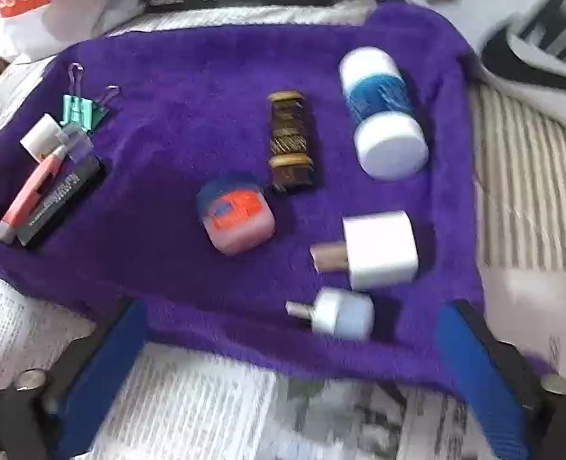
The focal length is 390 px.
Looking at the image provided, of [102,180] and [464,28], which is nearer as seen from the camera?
[464,28]

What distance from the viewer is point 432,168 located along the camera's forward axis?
194 mm

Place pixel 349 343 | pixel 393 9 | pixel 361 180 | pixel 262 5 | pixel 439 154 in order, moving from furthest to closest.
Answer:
pixel 262 5
pixel 393 9
pixel 361 180
pixel 439 154
pixel 349 343

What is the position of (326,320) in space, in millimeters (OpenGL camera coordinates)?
(17, -36, -150)

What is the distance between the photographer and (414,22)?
0.217 m

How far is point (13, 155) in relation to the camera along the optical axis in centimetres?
25.2

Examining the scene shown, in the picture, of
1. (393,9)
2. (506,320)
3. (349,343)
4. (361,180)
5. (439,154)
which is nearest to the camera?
(349,343)

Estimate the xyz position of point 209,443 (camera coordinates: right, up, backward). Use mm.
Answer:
(-34, -98, -155)

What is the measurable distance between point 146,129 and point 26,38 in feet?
0.839

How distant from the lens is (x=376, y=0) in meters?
0.313

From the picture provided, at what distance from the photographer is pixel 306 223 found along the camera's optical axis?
0.199m

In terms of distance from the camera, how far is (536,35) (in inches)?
6.58

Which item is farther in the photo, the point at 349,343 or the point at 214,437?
the point at 214,437

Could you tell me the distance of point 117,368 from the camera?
0.088m

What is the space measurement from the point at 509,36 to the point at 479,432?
0.709 feet

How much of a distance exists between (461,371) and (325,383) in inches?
3.33

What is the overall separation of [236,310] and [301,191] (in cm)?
7.2

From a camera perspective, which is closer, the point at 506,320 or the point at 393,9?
the point at 506,320

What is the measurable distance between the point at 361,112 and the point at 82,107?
0.701 ft

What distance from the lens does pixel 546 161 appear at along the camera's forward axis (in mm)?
198

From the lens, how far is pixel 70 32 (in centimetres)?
33.8

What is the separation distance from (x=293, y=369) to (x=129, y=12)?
1.329ft

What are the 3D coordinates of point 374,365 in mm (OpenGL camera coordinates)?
(32, -49, -129)
